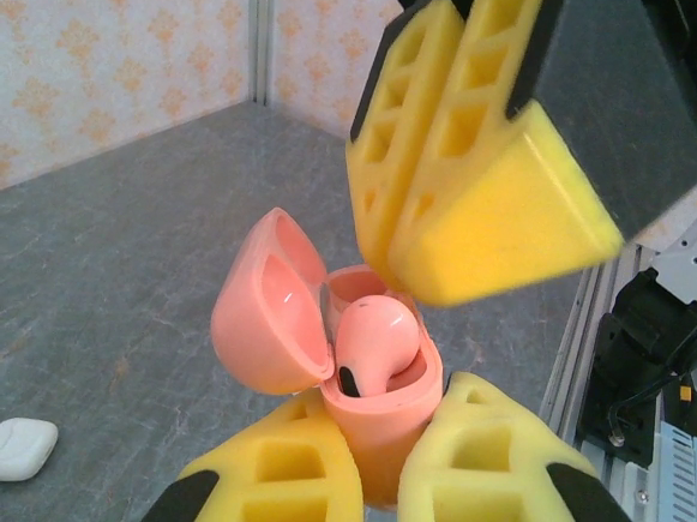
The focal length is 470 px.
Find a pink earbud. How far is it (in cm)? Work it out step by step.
Position in the image: (377, 336)
Opposite edges: (335, 346), (419, 346)
Size in pixels = 419 - 335 = 84 px
Real size: about 1.5 cm
Depth = focal length * real size / size in pixels = 470 * 1.5 / 84 = 8.4 cm
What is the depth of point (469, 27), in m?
0.092
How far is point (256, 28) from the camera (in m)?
0.891
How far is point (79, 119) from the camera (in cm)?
67.8
